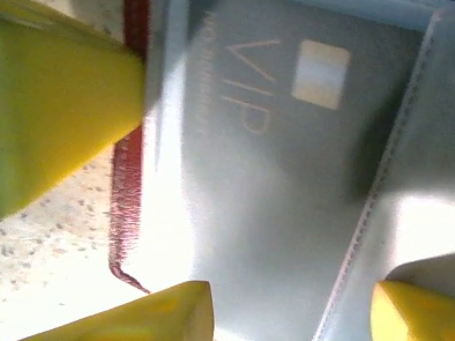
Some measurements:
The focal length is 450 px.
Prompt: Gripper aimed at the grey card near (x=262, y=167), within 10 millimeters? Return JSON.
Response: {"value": false}

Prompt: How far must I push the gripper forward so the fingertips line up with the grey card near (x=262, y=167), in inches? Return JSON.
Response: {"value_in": 0.4}

